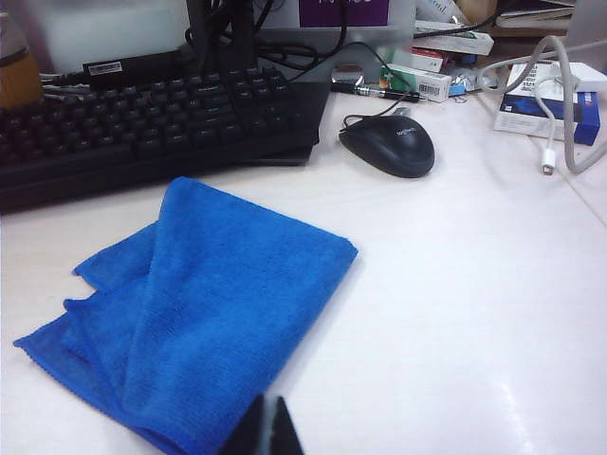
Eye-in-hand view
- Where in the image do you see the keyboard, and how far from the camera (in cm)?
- (143, 123), 40.3 cm
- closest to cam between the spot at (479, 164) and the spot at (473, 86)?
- The spot at (479, 164)
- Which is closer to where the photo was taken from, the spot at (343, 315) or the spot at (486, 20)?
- The spot at (343, 315)
